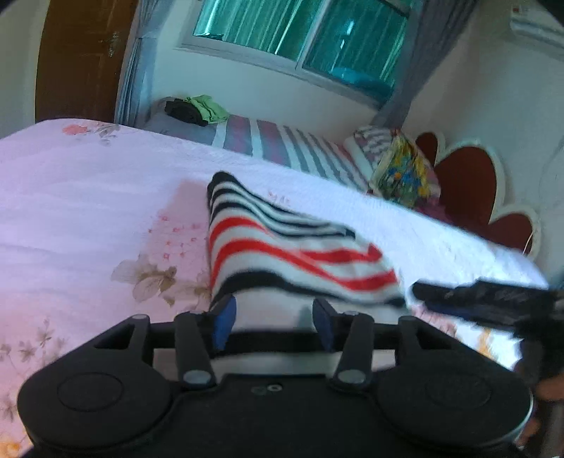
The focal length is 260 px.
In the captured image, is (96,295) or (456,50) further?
(456,50)

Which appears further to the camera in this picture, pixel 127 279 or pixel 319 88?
pixel 319 88

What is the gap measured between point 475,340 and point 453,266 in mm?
203

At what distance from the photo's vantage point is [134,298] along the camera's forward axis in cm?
20.8

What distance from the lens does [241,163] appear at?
485 mm

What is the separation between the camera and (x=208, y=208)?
34.4 centimetres

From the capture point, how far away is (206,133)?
4.127 feet

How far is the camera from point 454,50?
143.0cm

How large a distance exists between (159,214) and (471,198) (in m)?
1.816

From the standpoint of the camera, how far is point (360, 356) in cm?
6.9

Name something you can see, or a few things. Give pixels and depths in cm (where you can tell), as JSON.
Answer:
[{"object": "striped garment", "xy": [282, 246]}, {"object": "multicoloured pillow", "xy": [402, 173], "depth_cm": 139.5}, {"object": "teal-curtained window", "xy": [300, 31]}, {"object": "striped mattress", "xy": [282, 144], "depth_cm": 146.8}]

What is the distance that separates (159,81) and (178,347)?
1.960m

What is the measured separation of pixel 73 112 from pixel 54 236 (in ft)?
6.783

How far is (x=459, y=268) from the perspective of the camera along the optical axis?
1.597 feet

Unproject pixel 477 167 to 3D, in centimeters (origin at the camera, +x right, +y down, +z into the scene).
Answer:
(135.9, -49.3, 133.4)

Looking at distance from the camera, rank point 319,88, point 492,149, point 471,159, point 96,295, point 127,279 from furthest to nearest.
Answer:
point 319,88, point 471,159, point 492,149, point 127,279, point 96,295

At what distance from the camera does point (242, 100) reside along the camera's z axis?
166.4 cm

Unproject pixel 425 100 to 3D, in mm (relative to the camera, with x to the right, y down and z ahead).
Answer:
(1285, -1201, 1754)
